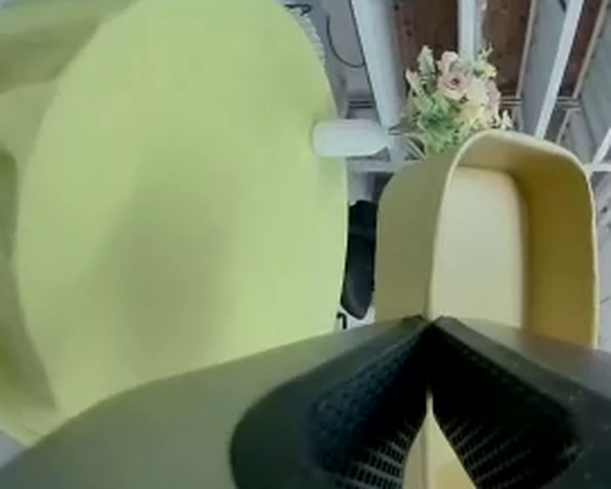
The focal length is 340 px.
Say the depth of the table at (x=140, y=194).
Estimated at 29.1 cm.
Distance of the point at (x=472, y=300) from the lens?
14.5 cm, roughly.
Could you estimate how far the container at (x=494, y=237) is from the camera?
14.2 cm, roughly.
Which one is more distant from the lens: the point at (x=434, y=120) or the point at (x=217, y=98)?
I'd go with the point at (x=434, y=120).
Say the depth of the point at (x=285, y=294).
The depth is 53.4 cm.
